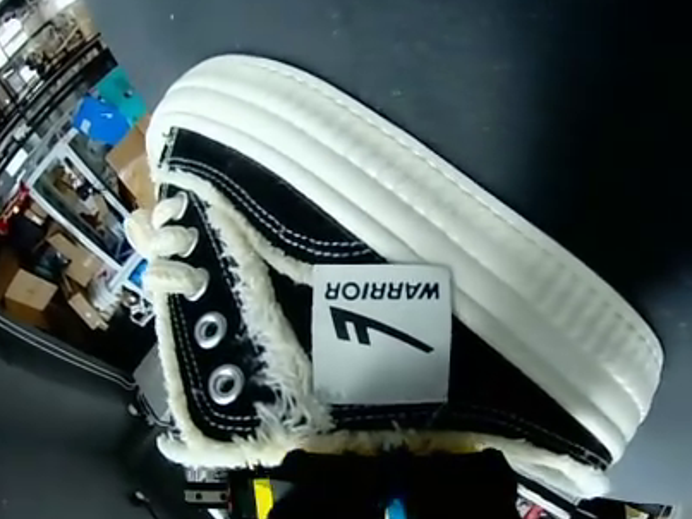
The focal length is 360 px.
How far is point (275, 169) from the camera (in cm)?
10.0
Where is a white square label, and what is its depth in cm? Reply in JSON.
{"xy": [383, 318], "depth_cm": 8.7}
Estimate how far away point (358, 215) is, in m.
0.09
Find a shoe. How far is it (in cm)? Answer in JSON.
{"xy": [284, 181], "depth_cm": 10.0}
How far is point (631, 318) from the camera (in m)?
0.09
